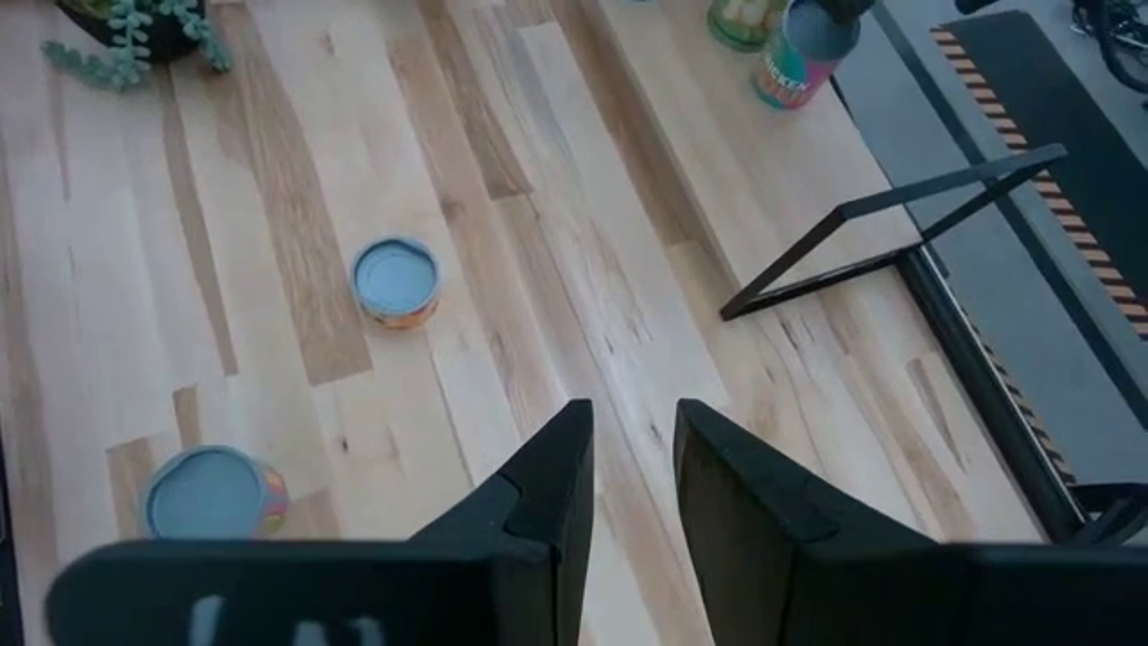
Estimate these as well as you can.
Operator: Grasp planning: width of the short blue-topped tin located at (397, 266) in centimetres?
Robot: Close to 6.3cm.
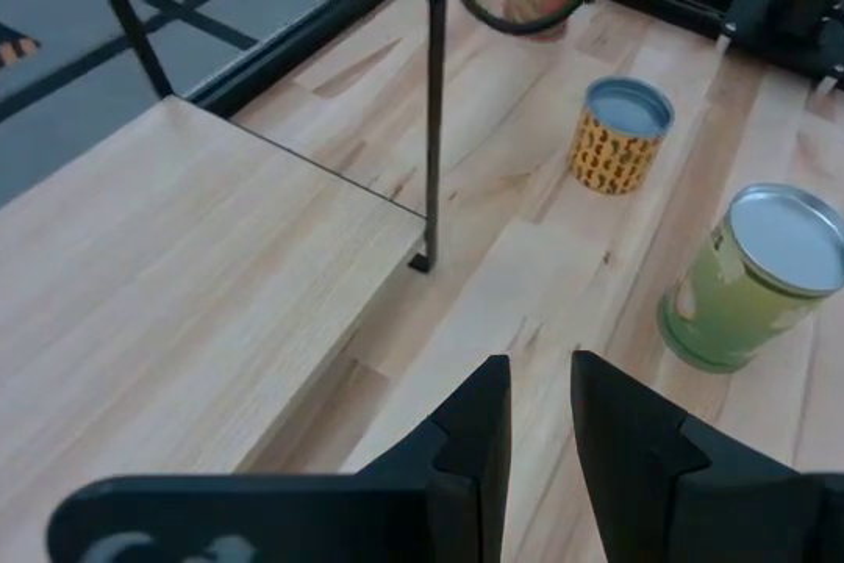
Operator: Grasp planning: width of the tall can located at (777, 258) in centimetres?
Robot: Close to 6.0cm.
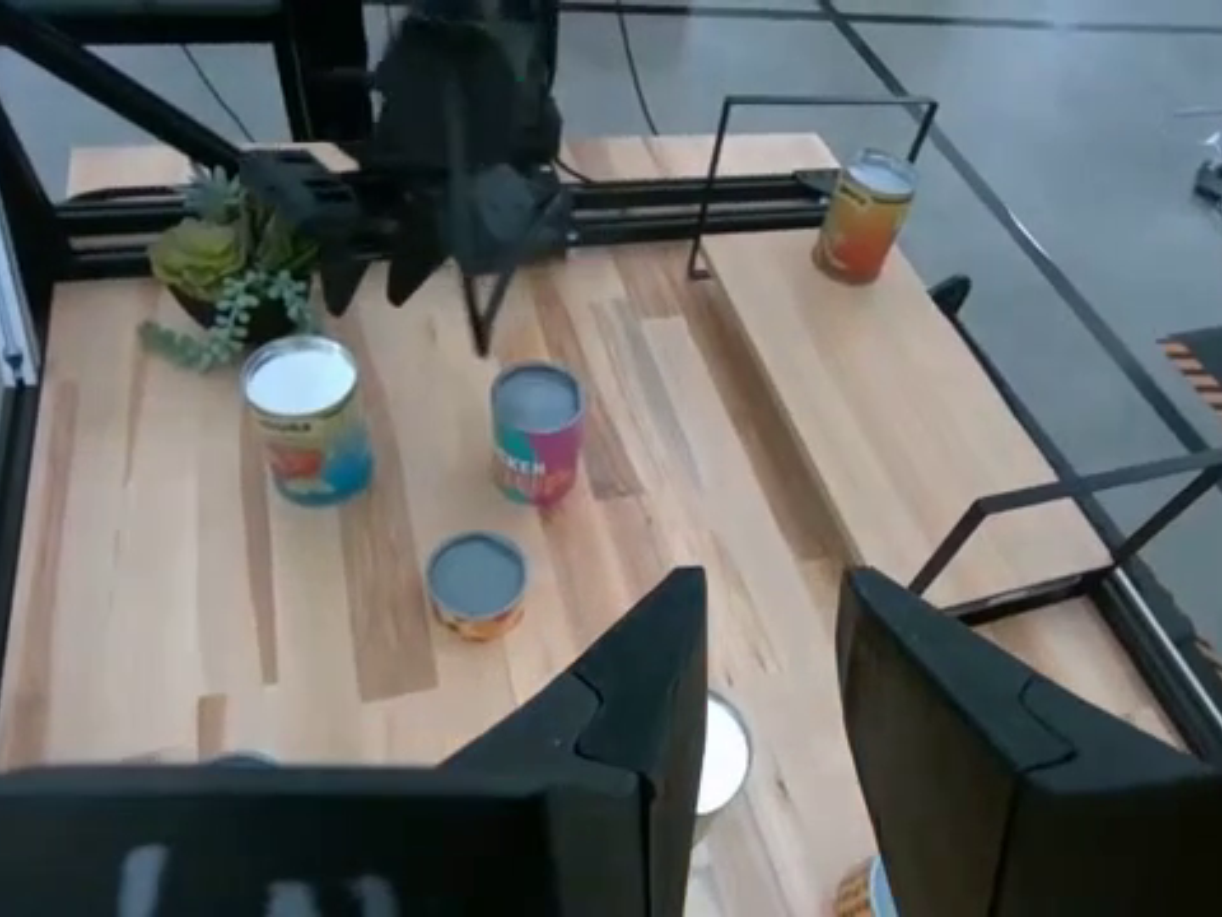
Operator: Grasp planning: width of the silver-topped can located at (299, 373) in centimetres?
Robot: Close to 6.3cm.
